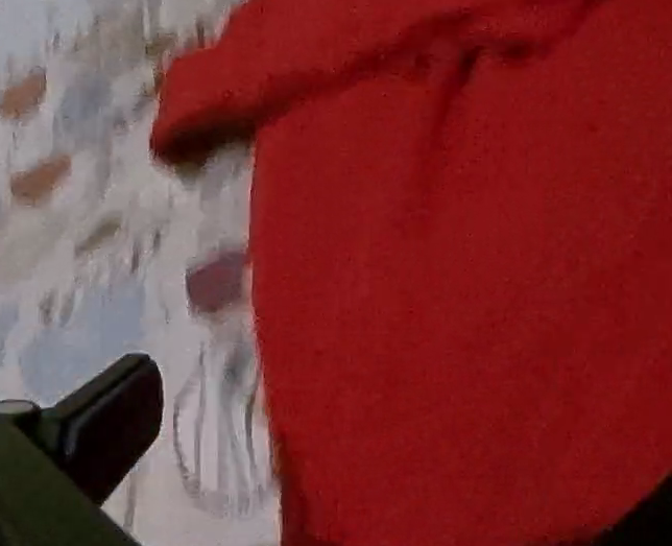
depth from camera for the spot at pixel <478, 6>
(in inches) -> Roughly 12.5 inches.
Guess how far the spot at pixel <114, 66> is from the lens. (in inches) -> Roughly 25.3 inches.
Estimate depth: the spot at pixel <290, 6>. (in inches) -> Roughly 20.2 inches.
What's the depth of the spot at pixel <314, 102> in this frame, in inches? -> Roughly 14.8 inches.
